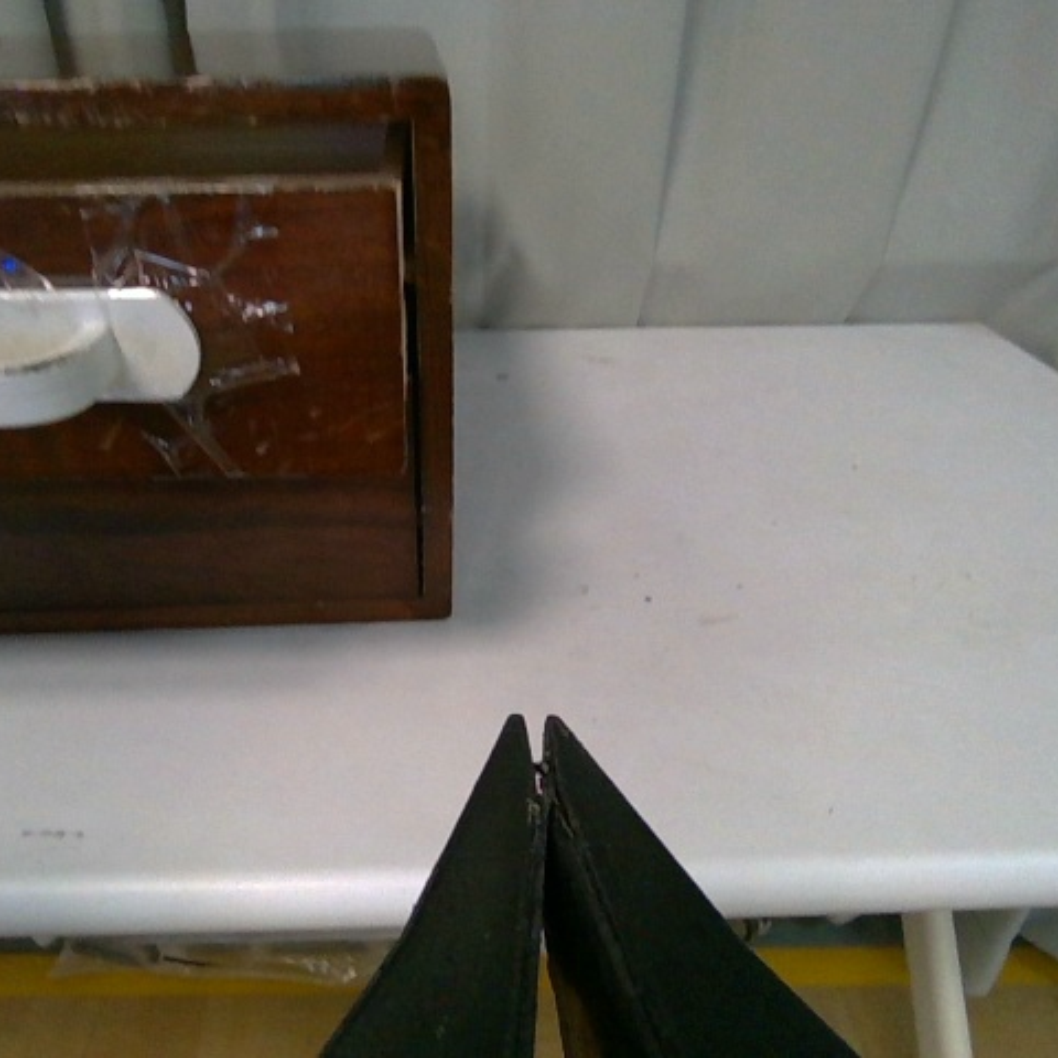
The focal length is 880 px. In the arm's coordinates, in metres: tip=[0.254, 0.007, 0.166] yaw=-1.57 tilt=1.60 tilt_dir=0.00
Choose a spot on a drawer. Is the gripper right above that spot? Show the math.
Drawer: pixel (307, 309)
Going straight down, the gripper lands: below the image
Gap right in the image ≈ -0.042 m
Gap up in the image ≈ 0.155 m
Image right, in the arm's axes = (cos(yaw), sin(yaw)) = (cos(-1.57), sin(-1.57)) = (0.001, -1.000)
Image up, in the arm's axes = (-sin(yaw), cos(yaw)) = (1.000, 0.001)
Move = gap right · image right + gap up · image up = -0.042 · (0.001, -1.000) + 0.155 · (1.000, 0.001) = (0.155, 0.042) m
New position = tip + move = (0.254, 0.007) + (0.155, 0.042) = (0.409, 0.049) m
Distance to move = √(0.155² + 0.042²) = 0.161 m
Lined up (within 0.02 m)? 0.161 ≥ 0.02, so no
